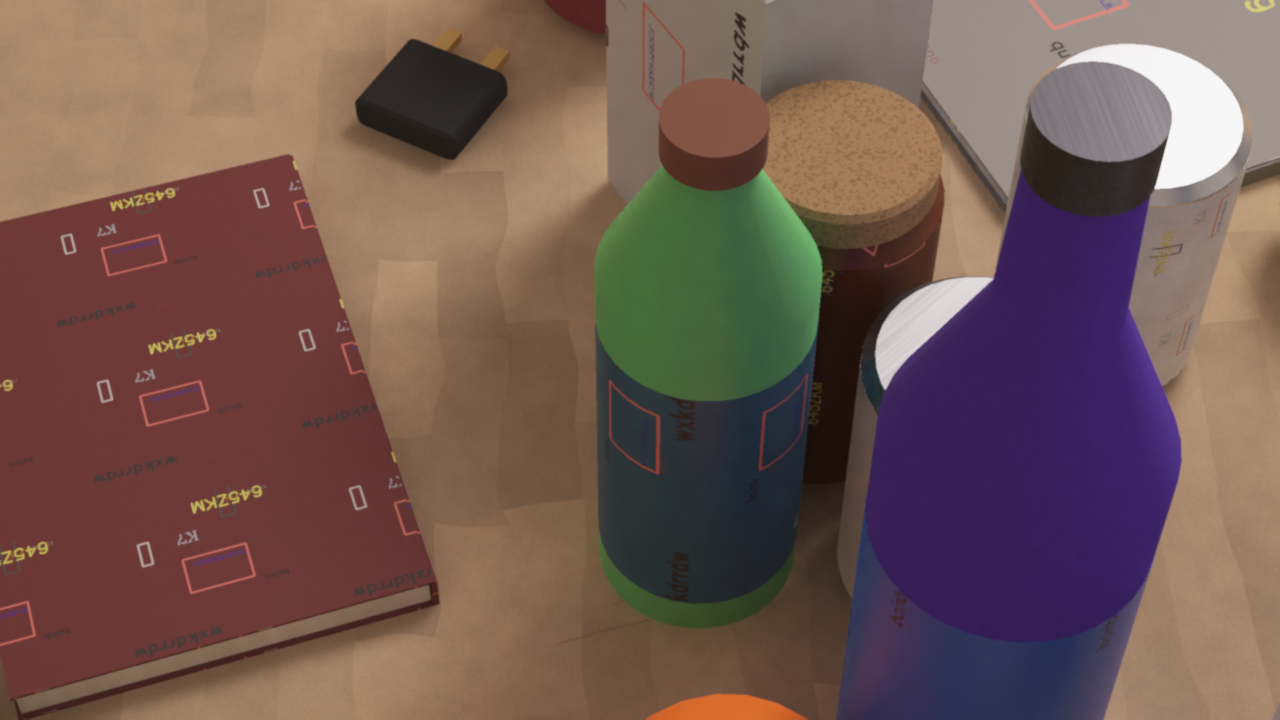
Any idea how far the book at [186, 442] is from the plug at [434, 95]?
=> About 183 millimeters, straight-line.
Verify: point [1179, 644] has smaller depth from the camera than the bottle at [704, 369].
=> No.
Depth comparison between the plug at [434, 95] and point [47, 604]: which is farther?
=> The plug at [434, 95] sits farther back.
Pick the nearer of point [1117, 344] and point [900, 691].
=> Point [1117, 344].
